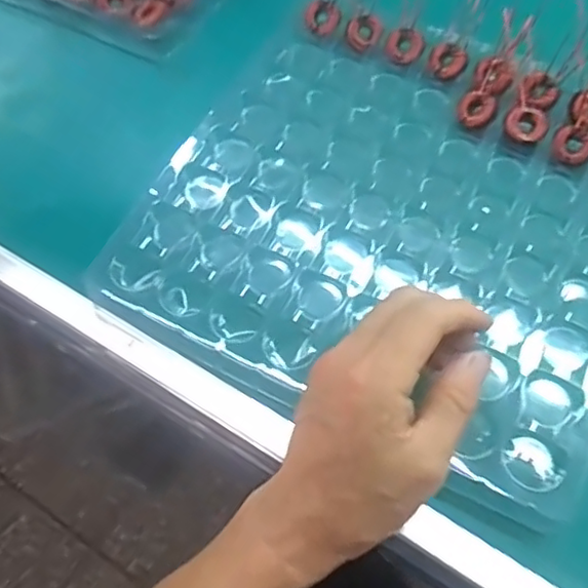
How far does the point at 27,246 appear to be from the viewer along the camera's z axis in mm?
491

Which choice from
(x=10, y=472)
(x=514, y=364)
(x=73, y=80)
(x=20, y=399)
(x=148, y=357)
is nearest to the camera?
(x=514, y=364)

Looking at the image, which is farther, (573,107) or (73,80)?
(73,80)

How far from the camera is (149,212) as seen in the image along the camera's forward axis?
1.269 feet

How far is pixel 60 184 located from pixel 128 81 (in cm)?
9.4

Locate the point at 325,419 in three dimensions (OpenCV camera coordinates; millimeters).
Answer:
(14, 52, 275)

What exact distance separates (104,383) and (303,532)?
57.7 centimetres

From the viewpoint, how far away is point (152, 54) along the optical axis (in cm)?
46.8

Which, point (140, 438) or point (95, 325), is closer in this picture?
point (95, 325)

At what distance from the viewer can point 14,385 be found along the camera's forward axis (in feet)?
2.515

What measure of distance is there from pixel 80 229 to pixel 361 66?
0.251 meters

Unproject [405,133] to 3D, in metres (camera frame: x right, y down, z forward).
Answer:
(0.077, -0.110, 0.416)

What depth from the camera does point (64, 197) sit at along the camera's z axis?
0.489 m

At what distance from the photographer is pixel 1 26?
0.481 m

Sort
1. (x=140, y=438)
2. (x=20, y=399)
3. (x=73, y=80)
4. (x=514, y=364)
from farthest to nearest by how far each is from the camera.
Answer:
(x=140, y=438) > (x=20, y=399) > (x=73, y=80) > (x=514, y=364)

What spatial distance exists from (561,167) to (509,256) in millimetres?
79

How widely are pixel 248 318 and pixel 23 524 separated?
0.811 meters

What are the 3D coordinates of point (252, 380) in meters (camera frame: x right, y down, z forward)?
(-0.022, 0.047, 0.362)

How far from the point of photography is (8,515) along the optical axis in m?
1.016

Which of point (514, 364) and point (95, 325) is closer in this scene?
point (514, 364)

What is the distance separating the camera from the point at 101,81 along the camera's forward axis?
463 mm

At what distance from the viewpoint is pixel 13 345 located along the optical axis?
0.755 meters

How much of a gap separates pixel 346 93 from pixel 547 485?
28.3 centimetres
